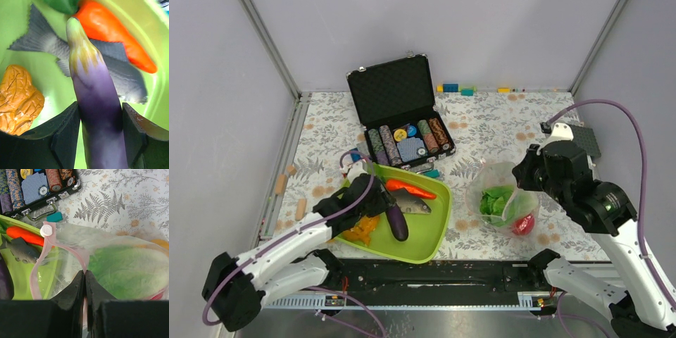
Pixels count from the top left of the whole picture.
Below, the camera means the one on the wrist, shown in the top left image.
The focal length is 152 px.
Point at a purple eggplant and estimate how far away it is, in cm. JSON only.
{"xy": [95, 99], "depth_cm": 12.3}
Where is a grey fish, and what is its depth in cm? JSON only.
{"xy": [118, 72], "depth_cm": 20.1}
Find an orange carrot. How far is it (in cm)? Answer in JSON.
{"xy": [111, 31], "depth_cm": 18.3}
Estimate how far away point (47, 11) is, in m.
0.17
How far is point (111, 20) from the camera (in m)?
0.18
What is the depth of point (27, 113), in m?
0.18
